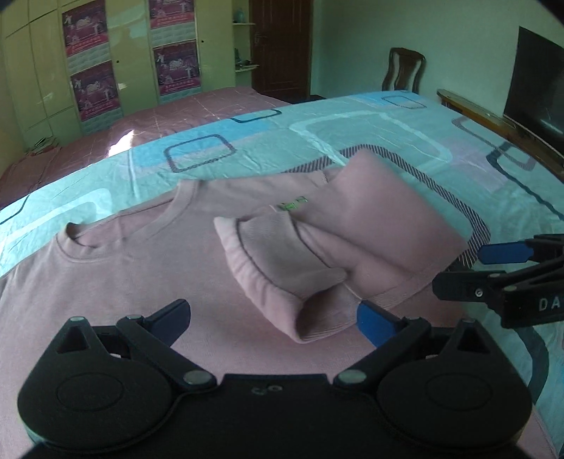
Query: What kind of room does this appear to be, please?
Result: A bedroom
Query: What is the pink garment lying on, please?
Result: A patterned turquoise cover
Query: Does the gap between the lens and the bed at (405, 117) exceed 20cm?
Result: Yes.
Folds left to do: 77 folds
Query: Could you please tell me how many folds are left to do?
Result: There are 77 folds left to do.
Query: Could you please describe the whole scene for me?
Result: A dusty pink garment is spread out with part of it folded over, on top of a patterned turquoise cover. Black gripper parts with blue tips reach in from the bottom and right edges. Behind are a dark wooden door, pale green cupboards with posters on them, a wooden chair and a dark screen.
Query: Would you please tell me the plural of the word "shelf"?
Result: Shelves
